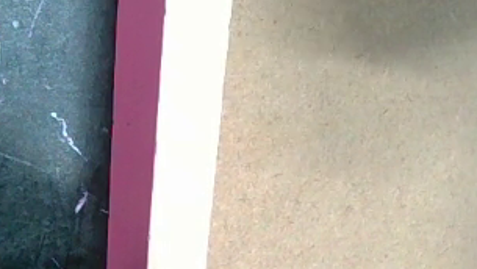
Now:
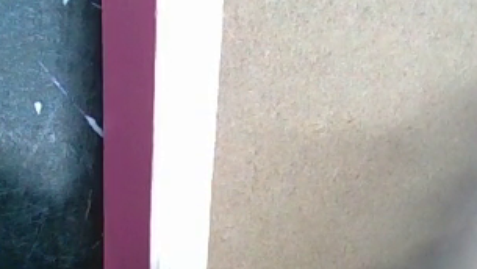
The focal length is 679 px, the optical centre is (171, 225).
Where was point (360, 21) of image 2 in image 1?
[341, 217]
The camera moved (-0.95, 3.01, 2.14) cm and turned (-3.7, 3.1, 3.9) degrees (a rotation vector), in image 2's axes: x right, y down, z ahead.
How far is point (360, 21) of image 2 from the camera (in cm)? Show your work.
Same point in image 1: (341, 217)
Lens distortion: small
Corrected for the turn = (341, 217) rotated by (3.7, -3.1, -3.9) degrees = (301, 163)
Disparity in y = 163 − 21 = 142 px
Pixels from centre = 163 − 225 = -62 px
Depth = (focal length × move down − pixels from centre × move ahead) ÷ disparity = (679 × 3.01 − (-62) × 2.14) ÷ 142 = (2043.79 − (-132.68)) ÷ 142 = 2176.47 ÷ 142 = 15.3 cm
